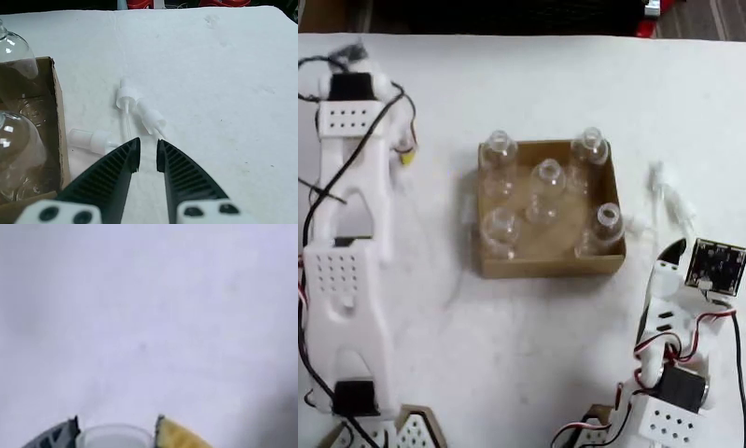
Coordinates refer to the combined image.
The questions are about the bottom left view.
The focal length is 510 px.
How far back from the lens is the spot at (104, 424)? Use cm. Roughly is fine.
18
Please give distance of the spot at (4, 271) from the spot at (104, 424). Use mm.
64
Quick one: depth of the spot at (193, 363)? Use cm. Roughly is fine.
18
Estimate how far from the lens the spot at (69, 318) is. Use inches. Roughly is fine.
7
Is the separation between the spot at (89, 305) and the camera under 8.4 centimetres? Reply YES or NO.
NO.
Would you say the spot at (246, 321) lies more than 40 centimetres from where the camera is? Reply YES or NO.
NO.
